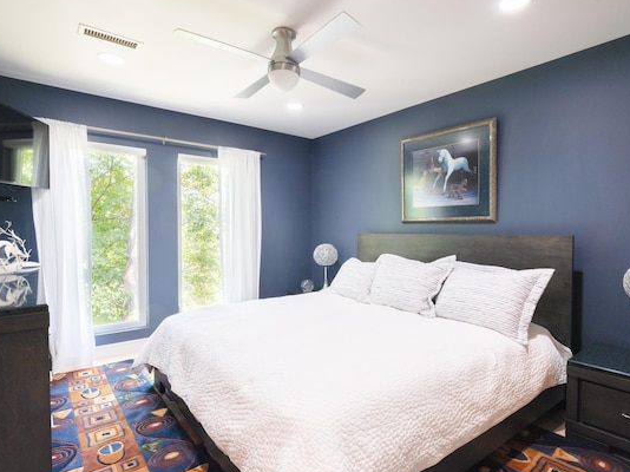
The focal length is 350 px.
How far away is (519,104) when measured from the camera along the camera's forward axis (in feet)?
9.10

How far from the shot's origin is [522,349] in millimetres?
2060

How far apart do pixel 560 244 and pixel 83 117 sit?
4.14 metres

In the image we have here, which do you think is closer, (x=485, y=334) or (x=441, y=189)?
(x=485, y=334)

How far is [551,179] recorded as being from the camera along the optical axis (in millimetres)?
2613

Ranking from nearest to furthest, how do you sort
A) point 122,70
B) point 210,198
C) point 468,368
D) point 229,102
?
1. point 468,368
2. point 122,70
3. point 229,102
4. point 210,198

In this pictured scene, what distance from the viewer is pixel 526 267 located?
2618mm

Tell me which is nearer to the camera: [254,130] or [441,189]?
[441,189]

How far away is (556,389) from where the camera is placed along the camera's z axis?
229cm

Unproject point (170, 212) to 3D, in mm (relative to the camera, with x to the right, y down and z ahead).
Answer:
(-1549, -244, 3812)

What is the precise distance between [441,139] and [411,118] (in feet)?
1.60

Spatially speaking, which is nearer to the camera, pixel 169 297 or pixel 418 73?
pixel 418 73

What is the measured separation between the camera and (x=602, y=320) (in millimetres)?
2371

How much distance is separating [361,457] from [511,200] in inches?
95.5

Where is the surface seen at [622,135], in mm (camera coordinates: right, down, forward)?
(2029, -665, 2280)

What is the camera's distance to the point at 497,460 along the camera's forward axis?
1.90 metres

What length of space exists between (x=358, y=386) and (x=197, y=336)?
3.74 ft

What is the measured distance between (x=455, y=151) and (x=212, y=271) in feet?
9.59

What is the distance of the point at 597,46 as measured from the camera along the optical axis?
7.76 feet

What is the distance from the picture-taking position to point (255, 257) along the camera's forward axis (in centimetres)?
421

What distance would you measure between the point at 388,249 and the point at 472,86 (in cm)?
169

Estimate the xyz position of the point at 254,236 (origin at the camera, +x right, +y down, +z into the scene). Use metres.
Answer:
(-0.72, 0.01, 4.19)

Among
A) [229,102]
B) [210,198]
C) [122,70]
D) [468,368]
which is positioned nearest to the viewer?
[468,368]
